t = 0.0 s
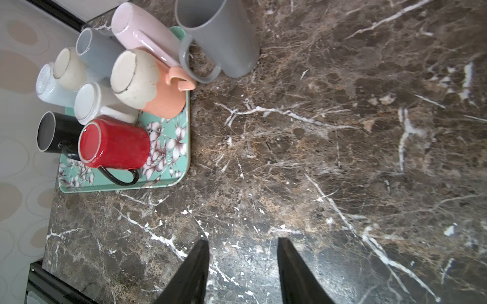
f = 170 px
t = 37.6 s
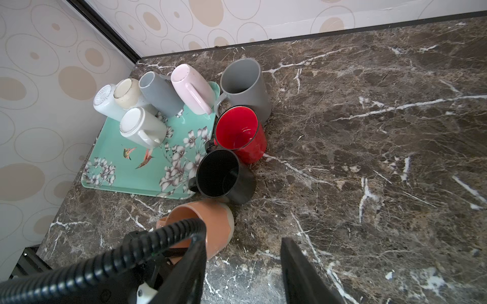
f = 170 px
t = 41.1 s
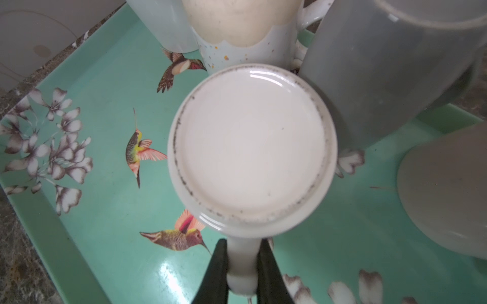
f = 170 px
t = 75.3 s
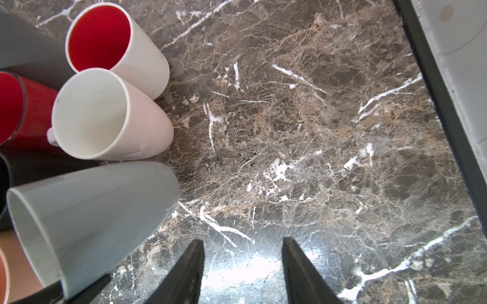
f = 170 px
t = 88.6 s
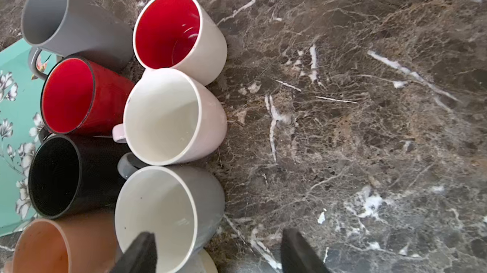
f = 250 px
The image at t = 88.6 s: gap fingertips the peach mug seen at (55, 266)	31.6 centimeters.
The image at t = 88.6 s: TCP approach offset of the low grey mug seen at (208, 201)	10.5 centimeters.
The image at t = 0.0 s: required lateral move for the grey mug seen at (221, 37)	Left.
